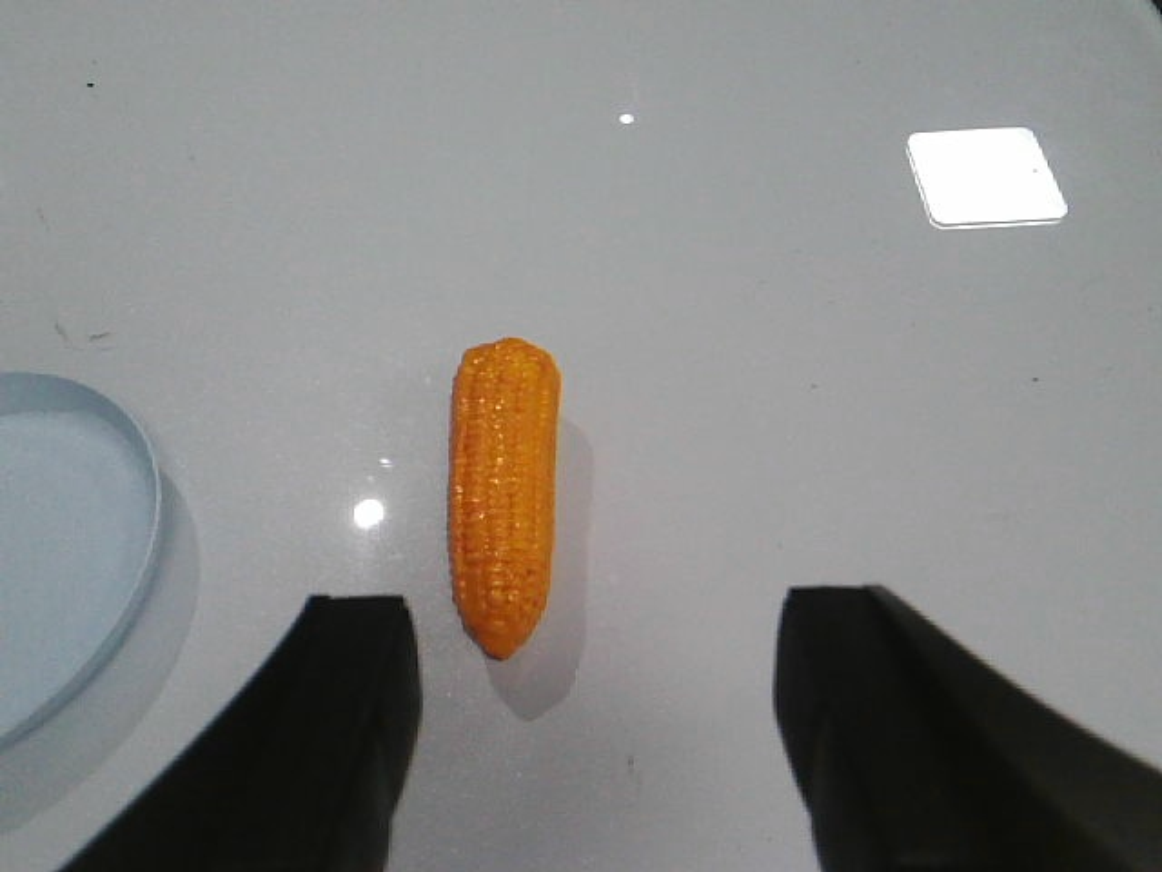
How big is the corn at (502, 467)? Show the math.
Actual size ~ 13.2 cm
Endpoints: (494, 656), (509, 338)
Apparent size = sqrt((509 - 494)**2 + (656 - 338)**2) = 318 px
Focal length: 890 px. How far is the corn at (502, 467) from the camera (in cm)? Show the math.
Depth = focal length * actual size / apparent size = 890 * 13.2 / 318 = 36.9 cm
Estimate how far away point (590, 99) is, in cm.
53.5
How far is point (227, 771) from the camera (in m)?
0.081
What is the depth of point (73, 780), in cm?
32.8
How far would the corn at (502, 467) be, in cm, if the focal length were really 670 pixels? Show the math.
Depth = focal length * actual size / apparent size = 670 * 13.2 / 318 = 27.8 cm
